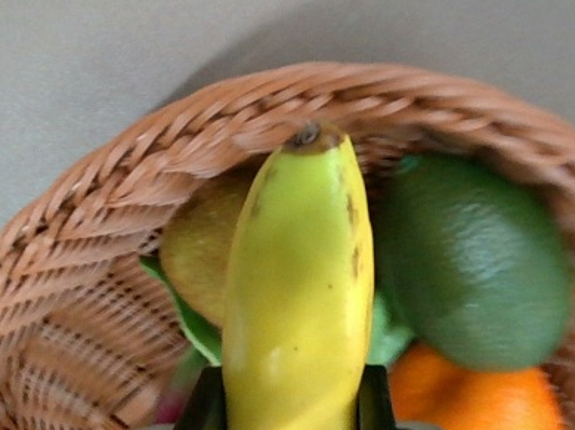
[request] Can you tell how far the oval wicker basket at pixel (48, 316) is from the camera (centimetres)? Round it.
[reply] 25
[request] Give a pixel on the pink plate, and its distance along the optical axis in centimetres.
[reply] pink plate not found
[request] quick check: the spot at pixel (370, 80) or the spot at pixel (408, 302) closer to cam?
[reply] spot at pixel (370, 80)
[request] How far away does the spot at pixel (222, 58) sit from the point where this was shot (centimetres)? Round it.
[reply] 23
